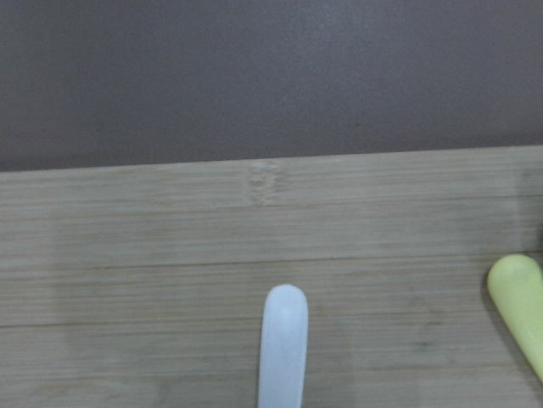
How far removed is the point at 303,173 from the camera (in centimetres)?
16.0

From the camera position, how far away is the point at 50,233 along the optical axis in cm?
16.4

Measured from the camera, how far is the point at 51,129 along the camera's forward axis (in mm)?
177

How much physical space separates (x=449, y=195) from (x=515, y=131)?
0.156 feet

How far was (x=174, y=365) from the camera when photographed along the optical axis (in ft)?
0.525

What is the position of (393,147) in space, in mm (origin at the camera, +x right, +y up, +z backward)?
(53, 24, -173)

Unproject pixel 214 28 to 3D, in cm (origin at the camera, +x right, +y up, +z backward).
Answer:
(-2.6, 7.8, -17.6)

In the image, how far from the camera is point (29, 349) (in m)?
0.163

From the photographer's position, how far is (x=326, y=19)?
0.573 ft

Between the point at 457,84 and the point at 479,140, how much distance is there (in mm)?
26

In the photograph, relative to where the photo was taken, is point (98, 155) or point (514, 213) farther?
point (98, 155)

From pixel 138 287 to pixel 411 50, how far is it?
155 mm

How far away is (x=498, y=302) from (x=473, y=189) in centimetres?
4.4

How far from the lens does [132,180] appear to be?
0.162 m

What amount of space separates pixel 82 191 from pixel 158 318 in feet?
0.200

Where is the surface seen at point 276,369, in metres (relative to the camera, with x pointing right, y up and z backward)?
(0.001, -0.062, -0.147)

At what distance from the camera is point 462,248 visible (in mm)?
157

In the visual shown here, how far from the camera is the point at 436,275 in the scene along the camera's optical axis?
0.514 feet

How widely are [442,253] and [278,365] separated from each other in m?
0.078
